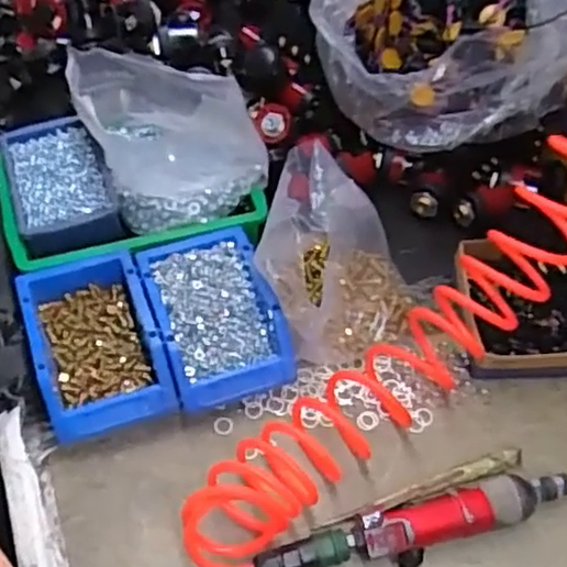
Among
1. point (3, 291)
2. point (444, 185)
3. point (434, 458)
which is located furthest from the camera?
point (444, 185)

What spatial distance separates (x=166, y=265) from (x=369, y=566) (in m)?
0.320

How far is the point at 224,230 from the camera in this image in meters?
0.707

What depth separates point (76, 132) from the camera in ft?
2.507

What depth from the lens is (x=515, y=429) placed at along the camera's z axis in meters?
0.660

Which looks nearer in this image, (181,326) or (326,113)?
(181,326)

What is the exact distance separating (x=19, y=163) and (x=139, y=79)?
0.482ft

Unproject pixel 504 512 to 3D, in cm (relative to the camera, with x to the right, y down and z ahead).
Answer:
(17.7, 18.3, 57.9)

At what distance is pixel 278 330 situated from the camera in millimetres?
655

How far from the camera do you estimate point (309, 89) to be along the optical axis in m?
0.888

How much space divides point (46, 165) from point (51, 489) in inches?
12.62

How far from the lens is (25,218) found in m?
0.700

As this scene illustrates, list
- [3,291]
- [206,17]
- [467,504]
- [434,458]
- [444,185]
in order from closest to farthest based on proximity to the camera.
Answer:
[467,504] → [434,458] → [3,291] → [444,185] → [206,17]

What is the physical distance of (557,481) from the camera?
599 millimetres

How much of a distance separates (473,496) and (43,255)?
1.417ft

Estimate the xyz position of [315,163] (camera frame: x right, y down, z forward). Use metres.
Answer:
(0.030, -0.112, 0.697)

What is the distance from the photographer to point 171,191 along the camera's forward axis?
69.6 cm

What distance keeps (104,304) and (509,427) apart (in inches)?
15.33

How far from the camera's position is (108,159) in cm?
73.7

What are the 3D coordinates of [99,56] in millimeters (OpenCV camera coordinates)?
(-183, -225, 742)

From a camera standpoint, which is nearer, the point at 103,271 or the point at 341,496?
the point at 341,496

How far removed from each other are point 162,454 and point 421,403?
242 millimetres

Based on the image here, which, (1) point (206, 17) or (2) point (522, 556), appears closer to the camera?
(2) point (522, 556)
